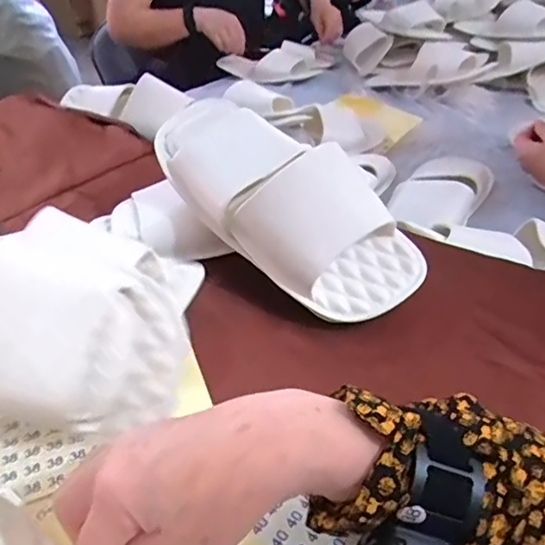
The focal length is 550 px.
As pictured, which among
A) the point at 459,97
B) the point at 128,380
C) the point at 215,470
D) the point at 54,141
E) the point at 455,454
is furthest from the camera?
the point at 459,97

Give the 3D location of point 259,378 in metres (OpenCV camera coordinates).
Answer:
(-0.009, 0.077, 0.401)

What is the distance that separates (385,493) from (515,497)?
0.07 meters

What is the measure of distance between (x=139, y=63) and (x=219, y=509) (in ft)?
5.12

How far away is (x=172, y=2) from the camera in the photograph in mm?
1416

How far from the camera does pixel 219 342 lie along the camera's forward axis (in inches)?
17.39

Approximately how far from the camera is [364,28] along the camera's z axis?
4.653 feet

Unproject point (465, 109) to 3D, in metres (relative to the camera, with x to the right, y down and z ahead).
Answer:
(0.388, -0.329, 1.110)

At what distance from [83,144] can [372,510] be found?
68.5 cm

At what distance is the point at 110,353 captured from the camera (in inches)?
13.21

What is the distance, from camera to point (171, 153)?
1.749ft

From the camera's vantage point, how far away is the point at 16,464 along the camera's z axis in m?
0.35

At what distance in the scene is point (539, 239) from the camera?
604 mm

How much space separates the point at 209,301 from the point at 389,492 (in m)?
0.28

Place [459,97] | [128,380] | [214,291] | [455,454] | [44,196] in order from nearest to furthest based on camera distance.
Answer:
[455,454] < [128,380] < [214,291] < [44,196] < [459,97]

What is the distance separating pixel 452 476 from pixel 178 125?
41.5cm

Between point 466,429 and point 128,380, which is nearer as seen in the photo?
point 466,429

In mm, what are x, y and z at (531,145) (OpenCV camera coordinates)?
(393, -193, 836)

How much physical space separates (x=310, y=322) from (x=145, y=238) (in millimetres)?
187

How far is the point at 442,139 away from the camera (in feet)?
3.28

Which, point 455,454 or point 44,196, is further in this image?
point 44,196

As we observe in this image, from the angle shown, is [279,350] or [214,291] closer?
[279,350]

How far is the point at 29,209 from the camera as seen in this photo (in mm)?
636
